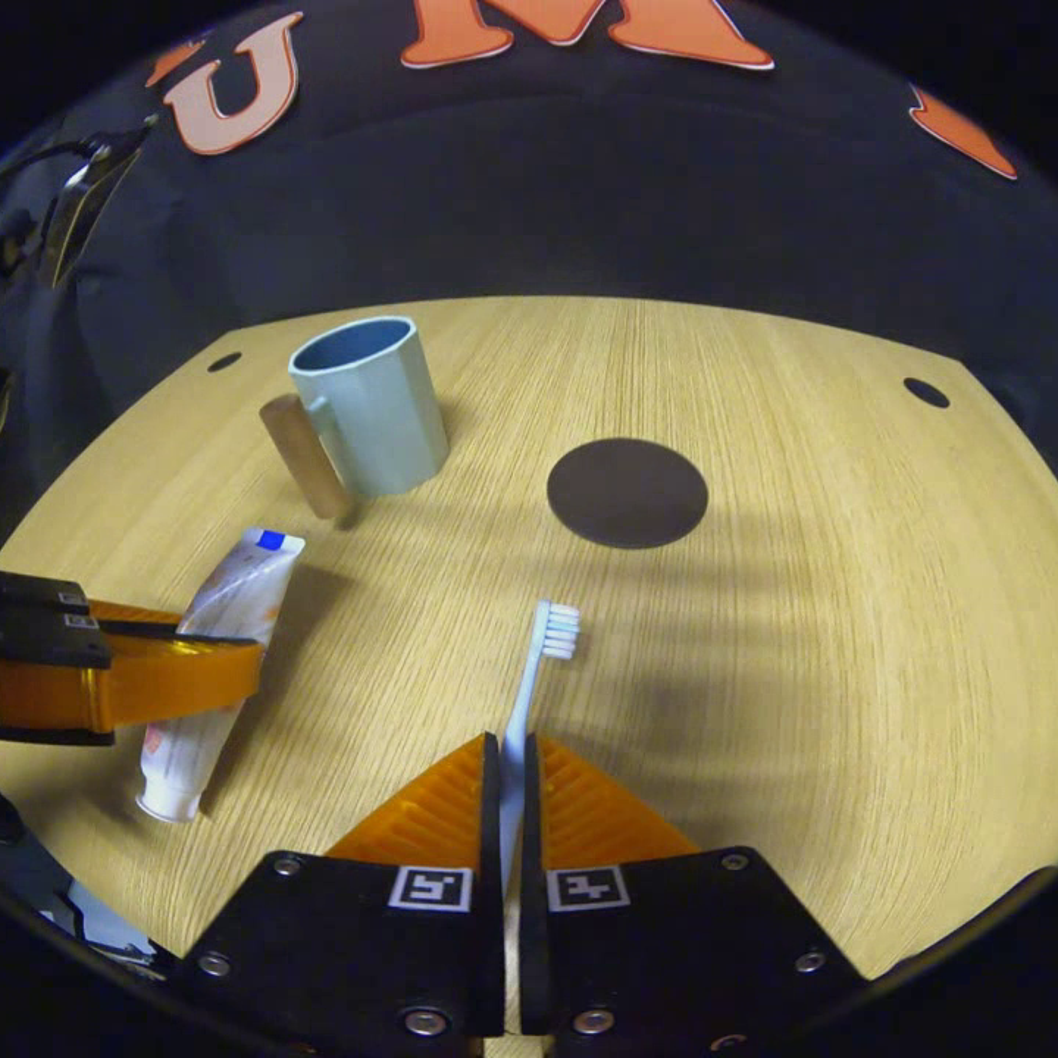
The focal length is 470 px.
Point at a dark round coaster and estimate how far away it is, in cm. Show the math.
Pixel: (626, 492)
Endpoints: (547, 493), (709, 493)
Span in pixels = 709 - 547 = 162 px
True span ≈ 9.2 cm
Distance from the camera = focal length × true span / span in pixels = 470 × 9.2 / 162 = 26.7 cm
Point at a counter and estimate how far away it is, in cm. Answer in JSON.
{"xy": [808, 661], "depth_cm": 17.3}
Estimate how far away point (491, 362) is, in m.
0.382
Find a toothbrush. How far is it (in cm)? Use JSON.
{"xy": [517, 728], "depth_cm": 15.1}
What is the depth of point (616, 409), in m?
0.310
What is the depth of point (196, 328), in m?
0.660
